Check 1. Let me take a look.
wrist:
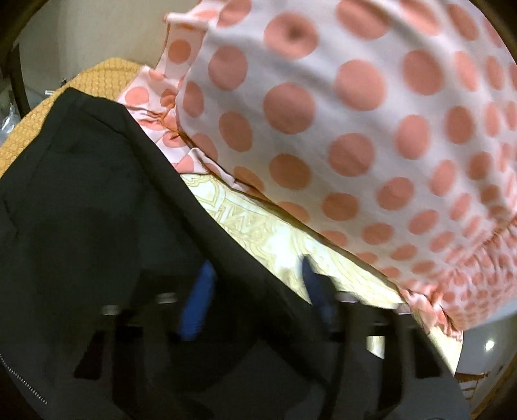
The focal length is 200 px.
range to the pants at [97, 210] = 99 mm
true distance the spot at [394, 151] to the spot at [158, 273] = 158 mm
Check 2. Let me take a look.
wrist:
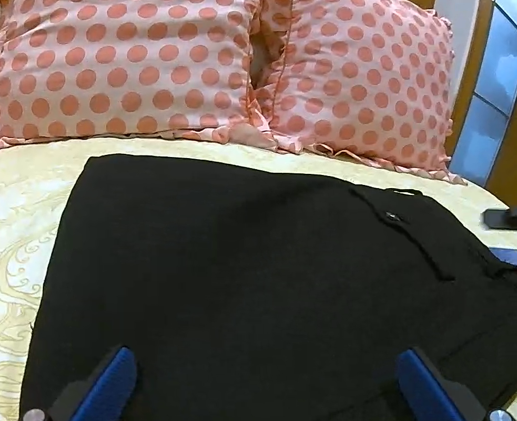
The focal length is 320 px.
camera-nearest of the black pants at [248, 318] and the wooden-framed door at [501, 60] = The black pants
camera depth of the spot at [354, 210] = 236 mm
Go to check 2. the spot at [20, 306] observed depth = 129 mm
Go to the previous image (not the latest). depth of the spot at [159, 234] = 117 mm
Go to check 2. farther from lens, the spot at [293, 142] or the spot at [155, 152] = The spot at [293, 142]
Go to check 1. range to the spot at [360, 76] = 74 mm
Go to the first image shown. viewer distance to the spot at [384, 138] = 90 mm
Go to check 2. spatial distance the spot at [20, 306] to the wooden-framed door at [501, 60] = 1928 mm
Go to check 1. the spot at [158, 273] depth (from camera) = 105 mm
